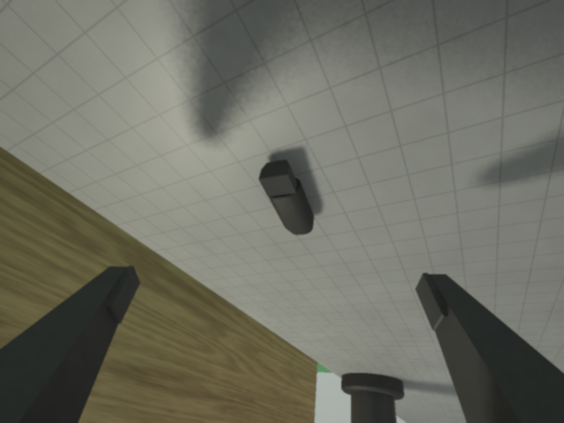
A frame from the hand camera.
[INFO] depth of the plug seen at (x=287, y=196): 12.4 centimeters
[INFO] depth of pixel (x=8, y=318): 37.9 centimeters
[INFO] depth of pixel (x=352, y=40): 8.5 centimeters
[INFO] depth of pixel (x=3, y=137): 13.6 centimeters
[INFO] depth of pixel (x=537, y=315): 20.7 centimeters
[INFO] depth of pixel (x=442, y=27): 8.0 centimeters
[INFO] pixel (x=310, y=284) range from camera: 21.5 centimeters
